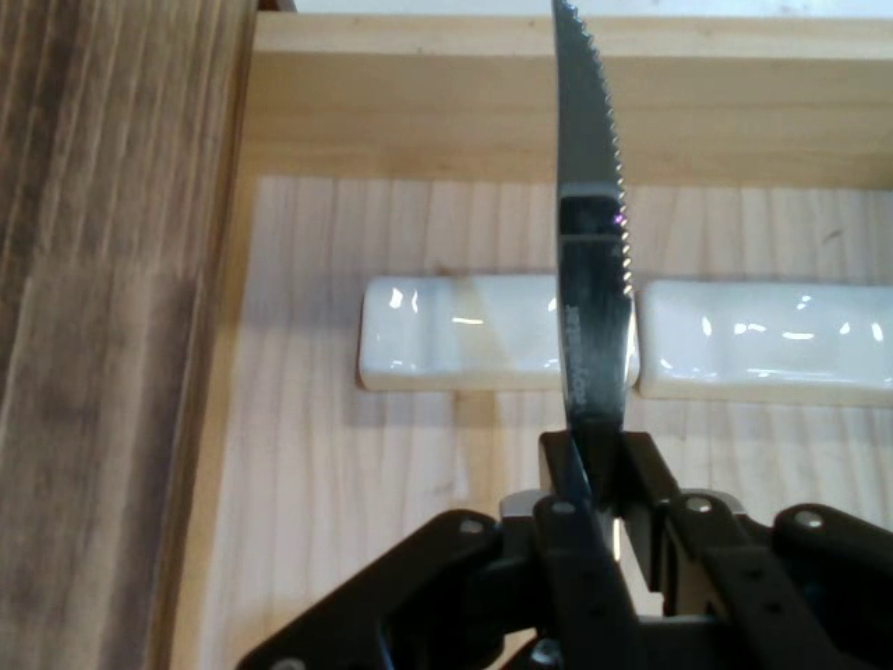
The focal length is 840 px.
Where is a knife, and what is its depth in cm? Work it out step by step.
Position in the image: (593, 250)
Edges: (557, 253), (627, 251)
Span in pixels = √((627 − 557)² + (253 − 251)²) = 70 px
Actual span ≈ 1.3 cm
Distance from the camera = focal length × actual span ÷ span in pixels = 840 × 1.3 ÷ 70 = 15.6 cm
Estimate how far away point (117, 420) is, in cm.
22.3
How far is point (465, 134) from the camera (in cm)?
31.9
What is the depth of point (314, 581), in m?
0.32
